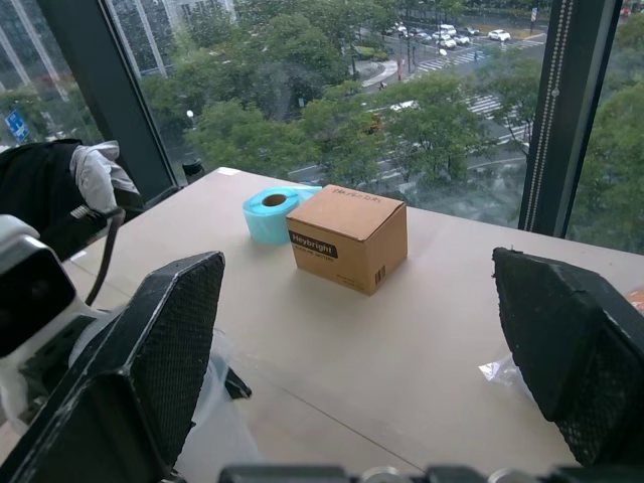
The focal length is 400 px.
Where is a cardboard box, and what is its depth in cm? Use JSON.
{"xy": [347, 233], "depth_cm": 46.6}
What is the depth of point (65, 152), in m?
0.987
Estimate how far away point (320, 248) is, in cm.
50.6
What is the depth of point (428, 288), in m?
0.491
